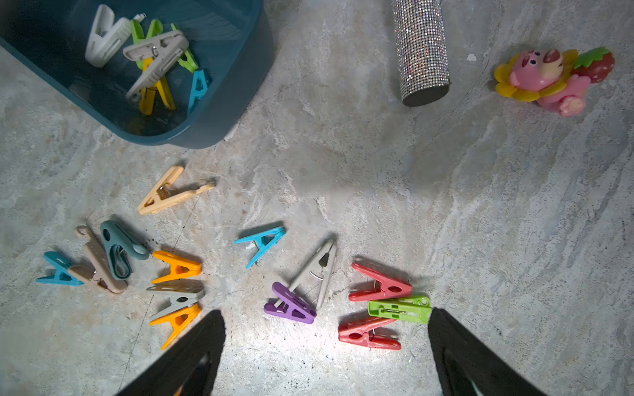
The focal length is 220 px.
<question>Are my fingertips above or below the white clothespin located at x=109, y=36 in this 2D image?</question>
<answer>below</answer>
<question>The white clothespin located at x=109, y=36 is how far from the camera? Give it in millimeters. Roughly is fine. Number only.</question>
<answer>228</answer>
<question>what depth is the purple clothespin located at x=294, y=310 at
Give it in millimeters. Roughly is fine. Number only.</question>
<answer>211</answer>
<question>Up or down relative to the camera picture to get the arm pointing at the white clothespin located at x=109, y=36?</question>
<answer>up</answer>
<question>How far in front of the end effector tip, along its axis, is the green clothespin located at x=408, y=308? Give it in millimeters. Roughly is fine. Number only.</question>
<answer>67</answer>
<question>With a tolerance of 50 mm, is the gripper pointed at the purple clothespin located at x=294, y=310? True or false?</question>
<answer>false</answer>
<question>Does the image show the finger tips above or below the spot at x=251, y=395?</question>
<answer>above</answer>
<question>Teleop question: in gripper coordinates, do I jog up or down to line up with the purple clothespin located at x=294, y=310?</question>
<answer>down</answer>
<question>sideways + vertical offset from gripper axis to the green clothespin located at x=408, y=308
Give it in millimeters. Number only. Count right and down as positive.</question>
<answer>73, 75</answer>
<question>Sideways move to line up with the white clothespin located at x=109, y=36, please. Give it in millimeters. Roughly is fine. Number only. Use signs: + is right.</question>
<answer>-219</answer>
